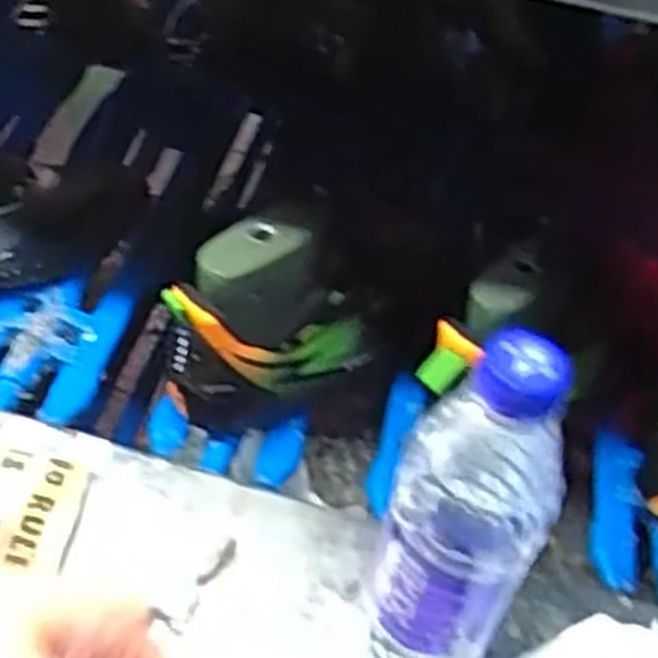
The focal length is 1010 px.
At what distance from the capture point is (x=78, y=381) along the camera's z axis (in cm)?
67.6

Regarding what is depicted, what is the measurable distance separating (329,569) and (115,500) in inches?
4.89

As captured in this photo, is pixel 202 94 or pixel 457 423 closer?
pixel 457 423

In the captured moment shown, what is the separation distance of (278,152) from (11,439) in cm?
45.6

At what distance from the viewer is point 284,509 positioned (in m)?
0.58

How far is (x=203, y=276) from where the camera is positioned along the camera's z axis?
562mm

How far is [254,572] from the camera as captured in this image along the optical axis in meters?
0.56

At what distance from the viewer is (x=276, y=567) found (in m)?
0.56

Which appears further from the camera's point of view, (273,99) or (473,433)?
(273,99)

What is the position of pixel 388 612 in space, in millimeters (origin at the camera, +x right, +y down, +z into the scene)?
(26, 123, 457)

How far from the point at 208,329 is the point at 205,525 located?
0.358ft

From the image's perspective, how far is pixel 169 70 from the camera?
3.083 ft

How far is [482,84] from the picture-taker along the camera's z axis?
895mm

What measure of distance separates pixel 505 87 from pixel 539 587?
471 millimetres

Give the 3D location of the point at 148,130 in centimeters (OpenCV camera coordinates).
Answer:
(-18.1, -19.8, 99.6)

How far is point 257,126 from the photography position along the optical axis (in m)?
0.94

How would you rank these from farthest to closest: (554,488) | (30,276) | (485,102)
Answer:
(485,102) > (30,276) > (554,488)

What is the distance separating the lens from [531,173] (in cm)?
89.5

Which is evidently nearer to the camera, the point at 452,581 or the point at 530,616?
the point at 452,581

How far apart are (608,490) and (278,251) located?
277mm

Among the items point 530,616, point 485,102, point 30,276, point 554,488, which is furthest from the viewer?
point 485,102

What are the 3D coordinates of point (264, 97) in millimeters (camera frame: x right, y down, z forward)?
(-60, -218, 941)

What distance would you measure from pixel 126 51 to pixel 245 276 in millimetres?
463
